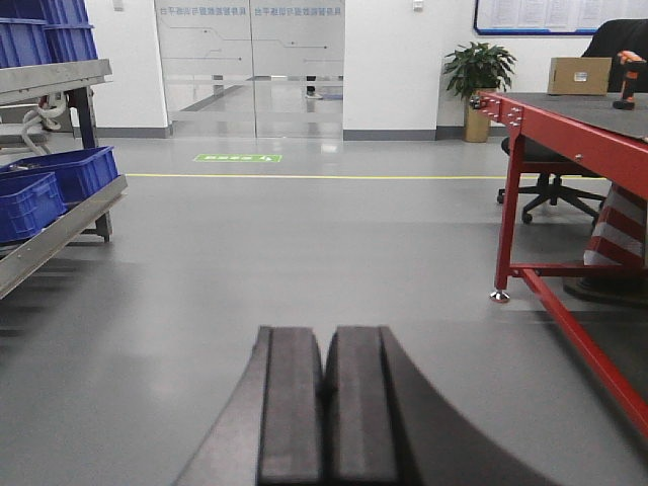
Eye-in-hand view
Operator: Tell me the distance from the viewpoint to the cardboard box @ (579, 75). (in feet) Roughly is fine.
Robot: 7
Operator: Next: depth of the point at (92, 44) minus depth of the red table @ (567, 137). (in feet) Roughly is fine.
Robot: 2
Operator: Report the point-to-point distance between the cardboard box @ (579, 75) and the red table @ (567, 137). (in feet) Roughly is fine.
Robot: 3
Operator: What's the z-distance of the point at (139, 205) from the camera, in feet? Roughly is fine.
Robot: 11
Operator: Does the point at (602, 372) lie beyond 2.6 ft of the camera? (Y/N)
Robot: Y.
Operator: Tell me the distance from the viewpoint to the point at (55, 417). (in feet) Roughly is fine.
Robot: 5
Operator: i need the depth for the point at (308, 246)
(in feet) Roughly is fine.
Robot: 8
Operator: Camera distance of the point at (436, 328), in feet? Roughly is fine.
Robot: 6
